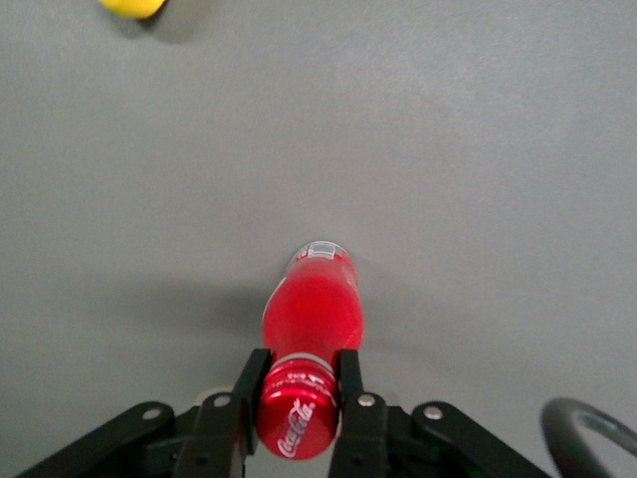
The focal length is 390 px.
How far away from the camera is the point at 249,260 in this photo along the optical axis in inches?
11.78

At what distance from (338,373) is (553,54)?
0.272m

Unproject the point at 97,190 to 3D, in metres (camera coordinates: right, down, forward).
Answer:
(-0.174, -0.038, 0.293)

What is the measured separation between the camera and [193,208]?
0.294 m

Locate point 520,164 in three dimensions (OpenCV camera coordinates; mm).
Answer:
(146, -55, 282)

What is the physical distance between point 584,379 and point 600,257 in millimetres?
102

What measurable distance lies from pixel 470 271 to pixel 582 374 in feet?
0.425

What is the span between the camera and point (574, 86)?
0.271 m

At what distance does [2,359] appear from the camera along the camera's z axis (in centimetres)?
31.9

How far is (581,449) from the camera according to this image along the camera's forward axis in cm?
31.8

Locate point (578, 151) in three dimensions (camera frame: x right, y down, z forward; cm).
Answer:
(18.8, -6.4, 27.9)

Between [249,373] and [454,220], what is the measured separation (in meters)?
0.212

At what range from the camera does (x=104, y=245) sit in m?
0.301

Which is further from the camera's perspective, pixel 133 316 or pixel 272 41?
pixel 133 316

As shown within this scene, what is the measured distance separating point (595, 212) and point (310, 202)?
216 millimetres

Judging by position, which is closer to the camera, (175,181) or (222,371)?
(175,181)

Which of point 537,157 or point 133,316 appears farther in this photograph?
point 133,316

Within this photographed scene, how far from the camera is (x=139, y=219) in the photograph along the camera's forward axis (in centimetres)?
29.6

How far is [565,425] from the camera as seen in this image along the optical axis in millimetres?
315

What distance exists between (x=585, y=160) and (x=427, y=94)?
0.127 metres

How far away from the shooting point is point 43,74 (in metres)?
0.278
